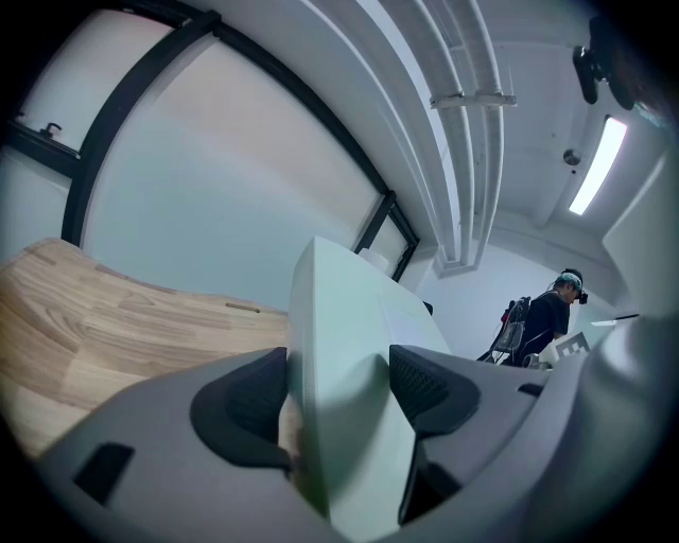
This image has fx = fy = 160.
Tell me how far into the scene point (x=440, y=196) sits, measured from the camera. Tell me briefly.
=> 122.6cm.
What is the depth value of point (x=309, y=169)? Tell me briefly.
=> I'd say 82.7cm.
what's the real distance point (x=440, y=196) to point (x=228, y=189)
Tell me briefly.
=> 158.3cm
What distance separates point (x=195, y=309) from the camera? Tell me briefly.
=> The depth is 33.5cm.
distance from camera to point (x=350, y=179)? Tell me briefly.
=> Estimated at 103.1cm.
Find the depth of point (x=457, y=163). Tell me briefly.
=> It's about 79.2cm away.
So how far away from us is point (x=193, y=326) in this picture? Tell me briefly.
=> I'd estimate 28.4cm.
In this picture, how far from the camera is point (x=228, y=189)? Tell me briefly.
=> The depth is 61.6cm.
